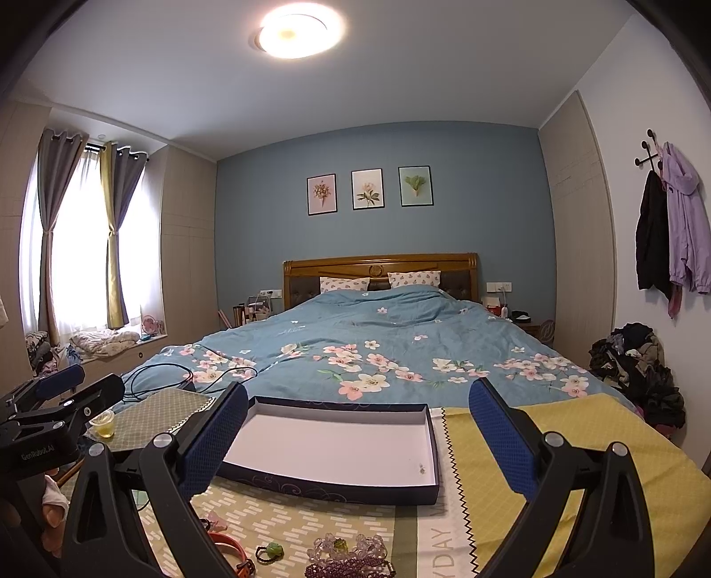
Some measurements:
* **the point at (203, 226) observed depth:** 2.6 m
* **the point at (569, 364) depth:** 0.7 m
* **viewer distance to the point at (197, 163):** 2.3 m
